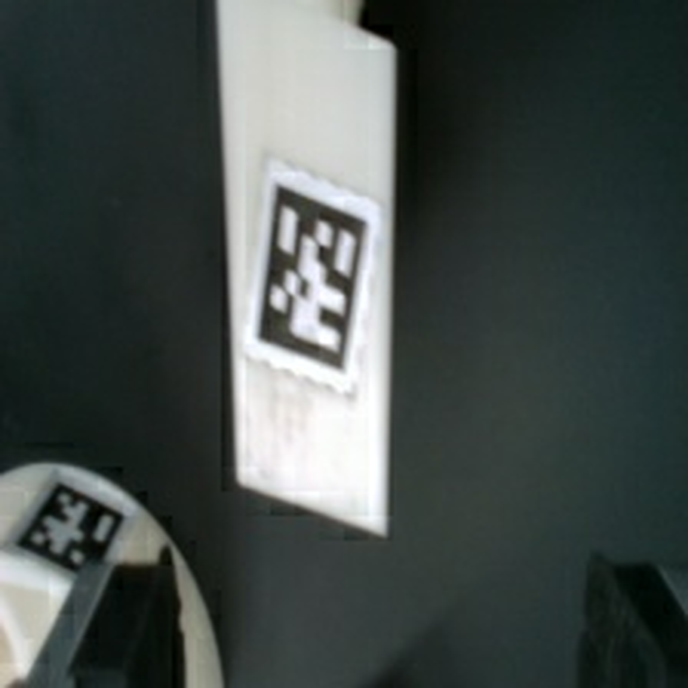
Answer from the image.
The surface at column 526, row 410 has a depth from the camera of 15.0cm.
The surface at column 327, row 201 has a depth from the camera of 10.1cm.
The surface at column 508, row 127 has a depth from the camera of 13.5cm.
